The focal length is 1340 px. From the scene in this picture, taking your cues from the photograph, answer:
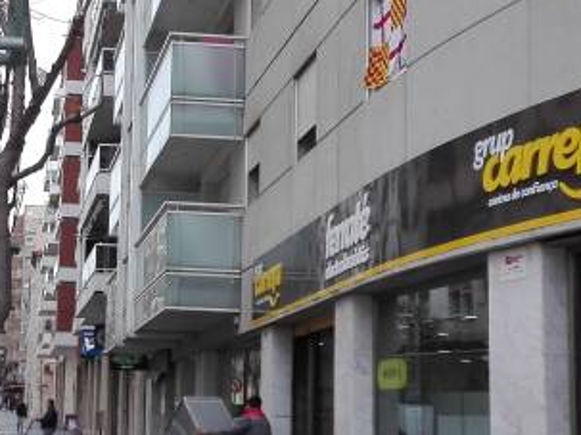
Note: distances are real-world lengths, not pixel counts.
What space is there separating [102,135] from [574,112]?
129 feet

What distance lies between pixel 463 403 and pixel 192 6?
51.2ft

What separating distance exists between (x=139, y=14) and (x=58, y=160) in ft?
137

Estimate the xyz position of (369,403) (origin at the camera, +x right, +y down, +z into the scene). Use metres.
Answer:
(0.86, 2.07, 15.10)

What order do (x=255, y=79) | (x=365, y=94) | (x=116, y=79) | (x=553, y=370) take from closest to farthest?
(x=553, y=370) → (x=365, y=94) → (x=255, y=79) → (x=116, y=79)

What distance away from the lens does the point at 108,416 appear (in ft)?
168

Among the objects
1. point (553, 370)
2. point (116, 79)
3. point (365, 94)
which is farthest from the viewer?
point (116, 79)

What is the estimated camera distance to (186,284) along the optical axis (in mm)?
22471

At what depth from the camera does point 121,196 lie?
123 feet

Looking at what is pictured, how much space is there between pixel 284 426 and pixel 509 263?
860cm

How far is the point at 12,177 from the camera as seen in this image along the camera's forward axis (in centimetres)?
1175

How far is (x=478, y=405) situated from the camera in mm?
12202

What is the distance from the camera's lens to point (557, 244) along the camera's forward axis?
10.5 meters

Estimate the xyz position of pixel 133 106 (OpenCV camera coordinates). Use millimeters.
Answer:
(-4092, -2897, 34551)

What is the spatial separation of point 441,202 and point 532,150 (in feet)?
5.68

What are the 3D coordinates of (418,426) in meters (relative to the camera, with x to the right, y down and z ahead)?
(1.28, 2.10, 13.73)

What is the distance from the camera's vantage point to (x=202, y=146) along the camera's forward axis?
24322mm

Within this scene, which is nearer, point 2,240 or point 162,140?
point 2,240

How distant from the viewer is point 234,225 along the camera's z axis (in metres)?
22.9

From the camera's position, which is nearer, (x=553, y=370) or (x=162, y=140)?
(x=553, y=370)

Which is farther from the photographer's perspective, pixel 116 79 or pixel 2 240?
pixel 116 79

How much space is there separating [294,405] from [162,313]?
3.73 meters

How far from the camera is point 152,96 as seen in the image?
26640 millimetres
